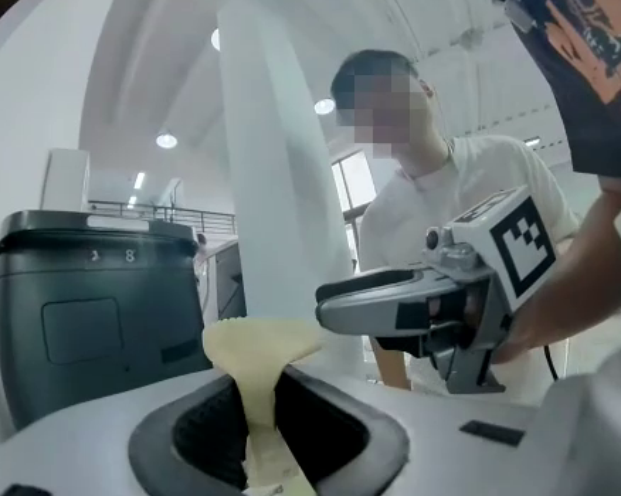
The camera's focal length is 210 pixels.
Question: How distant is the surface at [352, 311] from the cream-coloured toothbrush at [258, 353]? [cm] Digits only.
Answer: 7.9

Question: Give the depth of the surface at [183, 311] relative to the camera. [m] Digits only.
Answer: 0.458

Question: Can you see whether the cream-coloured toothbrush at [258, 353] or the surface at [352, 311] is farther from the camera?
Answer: surface at [352, 311]

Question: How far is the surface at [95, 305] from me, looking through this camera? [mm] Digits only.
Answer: 270

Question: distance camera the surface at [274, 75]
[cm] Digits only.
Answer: 49.2

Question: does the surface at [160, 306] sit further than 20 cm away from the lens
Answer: yes

